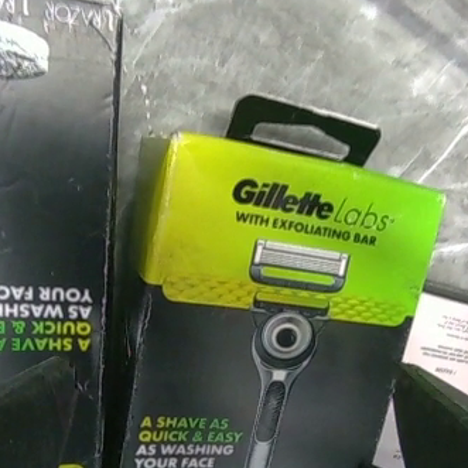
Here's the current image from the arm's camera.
By how much should the gripper move forward to bring its tips level with the slim white razor box located at (460, 331)? I need it in inches. Digits only.
Answer:
2.4
gripper to the slim white razor box located at (460, 331): go left or go right?
Answer:
right
